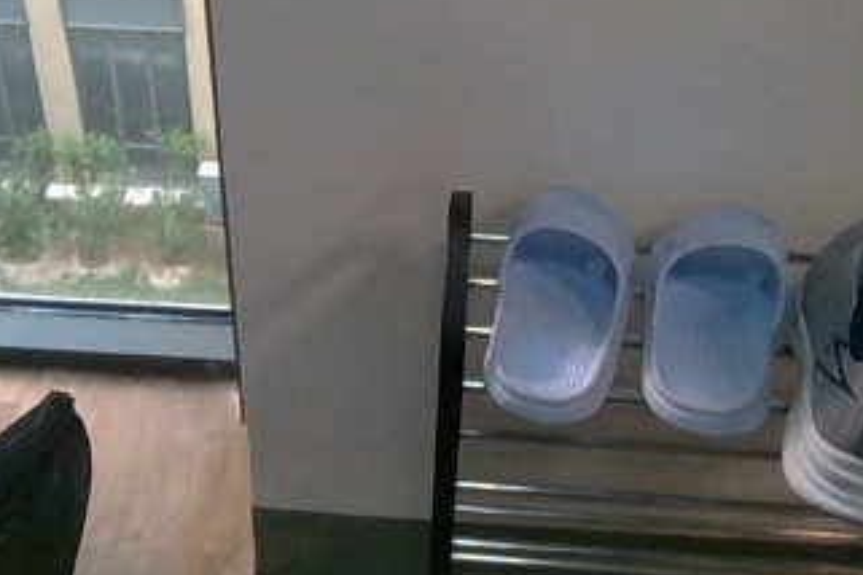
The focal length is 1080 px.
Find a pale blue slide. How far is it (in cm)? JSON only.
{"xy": [565, 280], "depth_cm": 73.9}
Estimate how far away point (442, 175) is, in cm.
75.3
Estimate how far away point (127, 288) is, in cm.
145.6
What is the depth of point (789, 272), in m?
0.725
